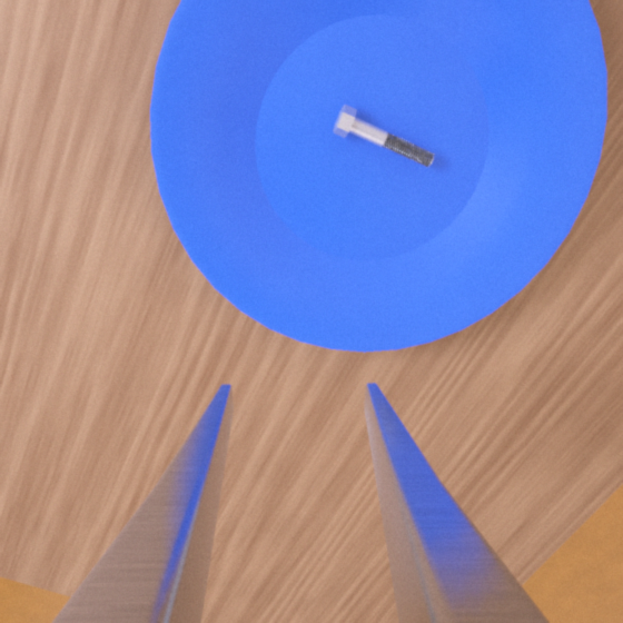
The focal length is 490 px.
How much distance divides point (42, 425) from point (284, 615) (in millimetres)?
193

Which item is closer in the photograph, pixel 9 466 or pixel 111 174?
pixel 111 174

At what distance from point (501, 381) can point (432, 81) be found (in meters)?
0.14

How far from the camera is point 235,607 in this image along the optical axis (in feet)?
1.03

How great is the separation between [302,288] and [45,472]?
0.580ft

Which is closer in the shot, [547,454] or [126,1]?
[126,1]

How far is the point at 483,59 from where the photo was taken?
0.18 metres

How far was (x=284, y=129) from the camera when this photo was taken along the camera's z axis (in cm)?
19.0

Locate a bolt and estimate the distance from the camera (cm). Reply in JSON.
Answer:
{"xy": [379, 137], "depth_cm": 18.4}

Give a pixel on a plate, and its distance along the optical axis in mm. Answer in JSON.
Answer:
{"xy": [356, 201], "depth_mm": 202}

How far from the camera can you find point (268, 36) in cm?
17.3

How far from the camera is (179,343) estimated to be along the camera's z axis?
233 millimetres

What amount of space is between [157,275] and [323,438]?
11.8 cm

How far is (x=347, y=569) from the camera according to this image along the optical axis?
0.30 meters

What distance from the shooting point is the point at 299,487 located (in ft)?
0.89

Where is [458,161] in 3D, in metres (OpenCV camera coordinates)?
(0.058, -0.059, 0.196)

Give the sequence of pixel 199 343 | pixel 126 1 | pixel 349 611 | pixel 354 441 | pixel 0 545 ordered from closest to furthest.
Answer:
1. pixel 126 1
2. pixel 199 343
3. pixel 354 441
4. pixel 0 545
5. pixel 349 611

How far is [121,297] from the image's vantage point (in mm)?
222

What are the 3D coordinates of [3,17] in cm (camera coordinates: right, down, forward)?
(-11.0, -10.5, 17.6)
